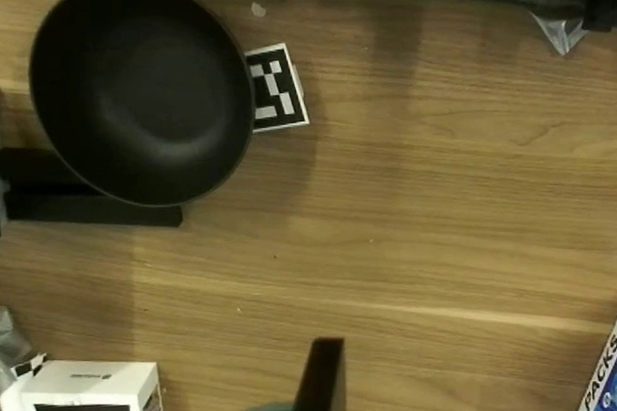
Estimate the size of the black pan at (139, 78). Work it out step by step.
Physical size ≈ 16.8 cm
Edge pixels: (67, 165), (215, 18)
Size in the image = √((215 − 67)² + (165 − 18)²) = 209 px
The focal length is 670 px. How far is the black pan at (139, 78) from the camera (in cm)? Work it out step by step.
Depth = focal length × physical size ÷ size in the image = 670 × 16.8 ÷ 209 = 53.9 cm
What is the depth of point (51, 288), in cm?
66.3
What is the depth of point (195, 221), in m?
0.634
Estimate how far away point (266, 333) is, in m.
0.685
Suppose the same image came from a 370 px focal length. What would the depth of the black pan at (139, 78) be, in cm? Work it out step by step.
Depth = focal length × physical size ÷ size in the image = 370 × 16.8 ÷ 209 = 29.7 cm
